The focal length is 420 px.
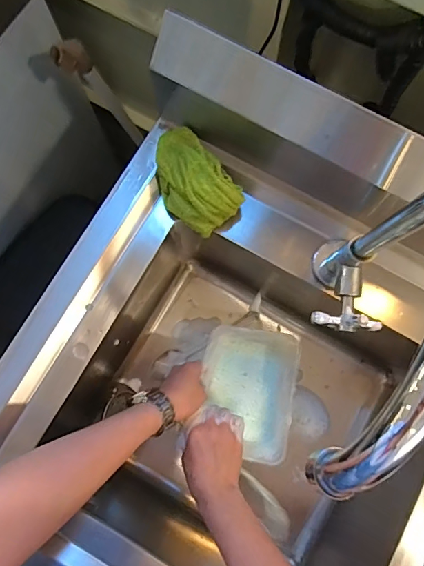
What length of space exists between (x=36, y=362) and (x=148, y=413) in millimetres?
126

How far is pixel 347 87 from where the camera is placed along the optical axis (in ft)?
1.923

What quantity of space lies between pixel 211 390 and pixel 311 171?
0.367 metres

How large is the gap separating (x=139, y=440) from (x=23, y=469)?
0.401ft

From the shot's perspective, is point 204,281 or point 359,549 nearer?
point 359,549

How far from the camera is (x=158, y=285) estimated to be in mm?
578

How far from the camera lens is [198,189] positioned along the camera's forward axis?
42.3 cm

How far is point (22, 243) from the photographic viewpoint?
83.4 centimetres

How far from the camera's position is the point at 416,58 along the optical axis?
1.460 ft

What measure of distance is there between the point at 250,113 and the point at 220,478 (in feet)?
1.316

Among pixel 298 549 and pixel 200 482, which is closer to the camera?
pixel 200 482

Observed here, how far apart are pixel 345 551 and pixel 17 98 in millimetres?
770

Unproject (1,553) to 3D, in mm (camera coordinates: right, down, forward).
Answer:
(-144, 184, 283)

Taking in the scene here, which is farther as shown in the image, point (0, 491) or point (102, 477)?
point (102, 477)

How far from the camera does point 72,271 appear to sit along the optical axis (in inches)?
17.26

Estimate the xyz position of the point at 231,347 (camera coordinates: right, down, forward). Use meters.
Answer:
(0.028, 0.095, 0.610)

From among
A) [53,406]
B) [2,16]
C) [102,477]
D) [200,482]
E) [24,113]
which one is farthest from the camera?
[24,113]

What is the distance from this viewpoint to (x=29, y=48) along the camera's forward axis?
2.004ft

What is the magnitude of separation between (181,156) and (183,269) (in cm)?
22.7

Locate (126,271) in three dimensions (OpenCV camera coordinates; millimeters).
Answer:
(-91, -13, 444)

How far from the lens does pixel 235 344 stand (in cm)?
61.0

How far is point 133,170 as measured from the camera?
459mm

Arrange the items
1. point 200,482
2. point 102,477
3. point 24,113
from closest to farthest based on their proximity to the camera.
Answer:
1. point 102,477
2. point 200,482
3. point 24,113
